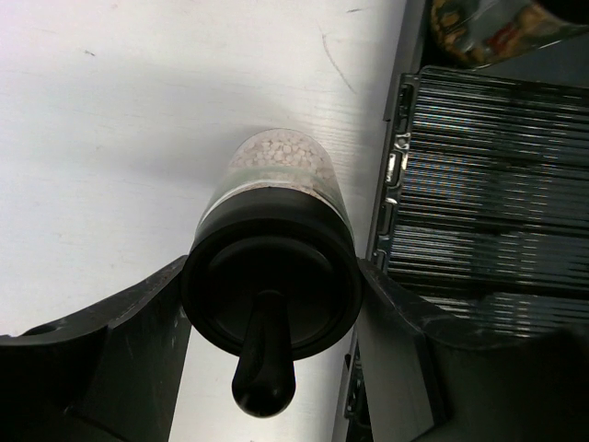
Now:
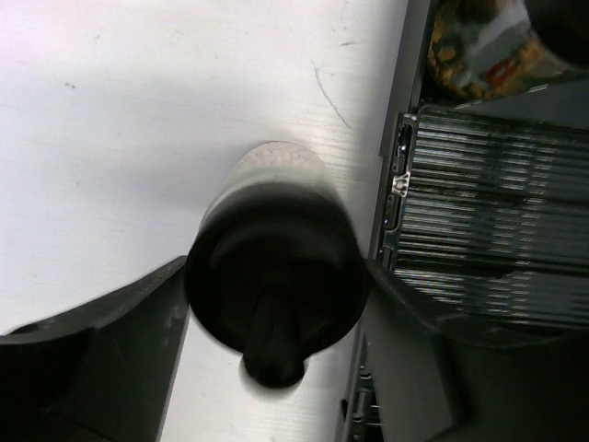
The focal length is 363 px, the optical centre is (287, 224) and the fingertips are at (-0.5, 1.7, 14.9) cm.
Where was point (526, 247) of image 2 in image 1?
[526, 208]
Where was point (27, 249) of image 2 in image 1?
[52, 211]
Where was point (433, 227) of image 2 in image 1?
[434, 189]
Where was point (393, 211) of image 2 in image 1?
[395, 168]
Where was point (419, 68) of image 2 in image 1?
[420, 34]
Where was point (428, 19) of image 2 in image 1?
out of view
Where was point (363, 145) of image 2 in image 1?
[369, 109]
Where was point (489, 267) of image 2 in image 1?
[490, 228]
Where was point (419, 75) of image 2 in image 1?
[420, 41]
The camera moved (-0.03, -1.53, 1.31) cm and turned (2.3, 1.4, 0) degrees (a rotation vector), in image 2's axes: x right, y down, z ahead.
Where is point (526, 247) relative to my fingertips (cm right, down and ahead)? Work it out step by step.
In image 1: (526, 208)
Lens distortion: small
With the camera's turn undone = (526, 208) rotated by (-2.3, -1.4, 0) degrees = (513, 223)
Parallax in y = 223 - 247 = -24 px
Pixels from centre = 223 - 224 = -1 px
Depth = (focal length · move down - pixels from centre · move ahead) / parallax = (363 · (-1.53) - (-1) · 1.31) / (-24) = (-555.39 - (-1.31)) / (-24) = -554.08 / (-24) = 23.1 cm
Right of the camera ≈ 15.5 cm
Down from the camera ≈ 1.5 cm
From the fingertips = (right, down, depth) - fingertips = (15.5, 1.5, 23.1) - (-0.5, 1.7, 14.9) = (16.0, -0.2, 8.2) cm
Is that point where the fingertips would close? no
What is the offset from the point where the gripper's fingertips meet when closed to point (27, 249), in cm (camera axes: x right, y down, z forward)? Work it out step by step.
In image 1: (52, 211)
Lens distortion: small
With the camera's turn undone = (52, 211) rotated by (-2.3, -1.4, 0) degrees = (39, 225)
Parallax in y = 225 - 249 = -24 px
Pixels from centre = 225 - 224 = 1 px
Depth = (focal length · move down - pixels from centre · move ahead) / parallax = (363 · (-1.53) - 1 · 1.31) / (-24) = (-555.39 - 1.31) / (-24) = -556.7 / (-24) = 23.2 cm
Right of the camera ≈ -16.9 cm
Down from the camera ≈ 1.6 cm
From the fingertips = (right, down, depth) - fingertips = (-16.9, 1.6, 23.2) - (-0.5, 1.7, 14.9) = (-16.4, -0.1, 8.3) cm
Is that point where the fingertips would close? no
